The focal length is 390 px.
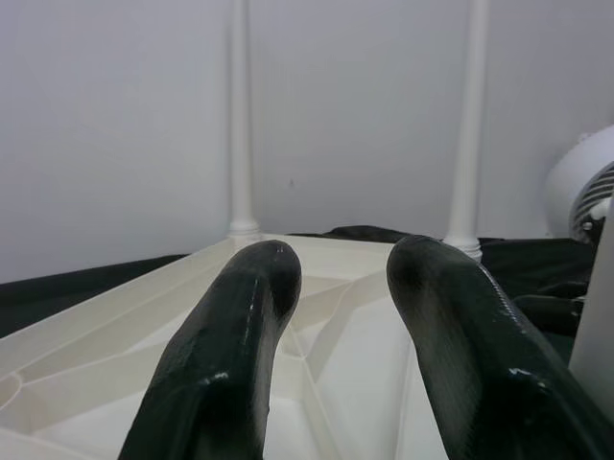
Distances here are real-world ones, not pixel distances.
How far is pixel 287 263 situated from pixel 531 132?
1.01m

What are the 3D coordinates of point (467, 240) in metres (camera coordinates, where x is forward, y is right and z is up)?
(0.533, 0.215, -0.016)

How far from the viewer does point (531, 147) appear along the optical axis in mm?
931

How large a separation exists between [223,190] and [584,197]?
0.61 m

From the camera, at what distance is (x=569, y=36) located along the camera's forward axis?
2.814ft

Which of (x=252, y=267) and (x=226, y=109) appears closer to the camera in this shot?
(x=252, y=267)

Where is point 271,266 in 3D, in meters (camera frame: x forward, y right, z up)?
(0.081, -0.008, -0.008)

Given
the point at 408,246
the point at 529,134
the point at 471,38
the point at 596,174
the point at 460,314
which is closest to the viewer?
the point at 460,314

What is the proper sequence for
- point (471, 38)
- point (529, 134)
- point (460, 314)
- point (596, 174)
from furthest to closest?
point (529, 134), point (596, 174), point (471, 38), point (460, 314)

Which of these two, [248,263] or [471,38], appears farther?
[471,38]

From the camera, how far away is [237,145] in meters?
0.60

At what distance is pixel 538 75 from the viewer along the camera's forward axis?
862 mm

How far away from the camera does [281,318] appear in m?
0.09

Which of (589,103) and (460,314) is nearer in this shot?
(460,314)

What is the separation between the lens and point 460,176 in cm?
51.7

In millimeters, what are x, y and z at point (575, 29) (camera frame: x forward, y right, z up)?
(857, 585, 441)

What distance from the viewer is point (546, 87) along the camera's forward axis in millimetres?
880

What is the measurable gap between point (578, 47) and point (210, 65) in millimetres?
823

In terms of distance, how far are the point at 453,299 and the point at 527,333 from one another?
12 millimetres

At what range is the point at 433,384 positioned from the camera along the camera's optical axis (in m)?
0.08

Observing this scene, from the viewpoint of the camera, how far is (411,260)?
9.0 centimetres

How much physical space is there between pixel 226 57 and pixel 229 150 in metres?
0.14

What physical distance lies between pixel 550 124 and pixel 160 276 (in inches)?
37.06
